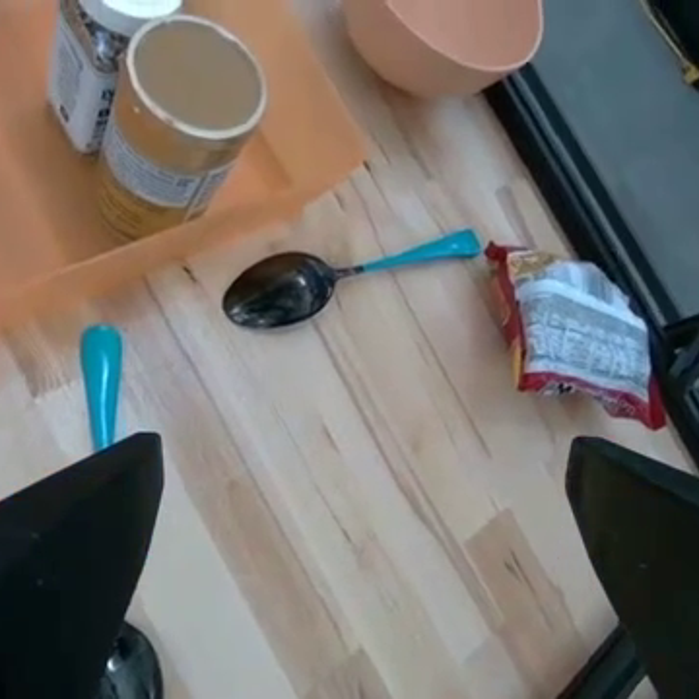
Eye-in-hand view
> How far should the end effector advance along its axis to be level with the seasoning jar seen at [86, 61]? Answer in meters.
0.215
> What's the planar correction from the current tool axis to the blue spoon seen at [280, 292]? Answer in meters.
0.027 to the left, 0.041 down
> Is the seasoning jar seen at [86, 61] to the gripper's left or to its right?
left
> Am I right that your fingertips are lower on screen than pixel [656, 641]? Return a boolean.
false
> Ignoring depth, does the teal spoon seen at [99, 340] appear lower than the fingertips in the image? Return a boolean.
false
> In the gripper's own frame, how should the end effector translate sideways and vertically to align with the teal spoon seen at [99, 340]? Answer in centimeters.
11.6 to the left, 5.2 down
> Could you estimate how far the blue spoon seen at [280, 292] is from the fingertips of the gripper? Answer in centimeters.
26.3
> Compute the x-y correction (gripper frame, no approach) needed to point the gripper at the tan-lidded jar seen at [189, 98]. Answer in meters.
0.058 to the left, 0.062 up
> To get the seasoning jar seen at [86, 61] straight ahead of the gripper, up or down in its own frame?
up
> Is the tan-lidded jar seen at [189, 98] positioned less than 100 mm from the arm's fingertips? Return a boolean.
false
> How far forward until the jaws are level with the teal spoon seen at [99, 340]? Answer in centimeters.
20.6
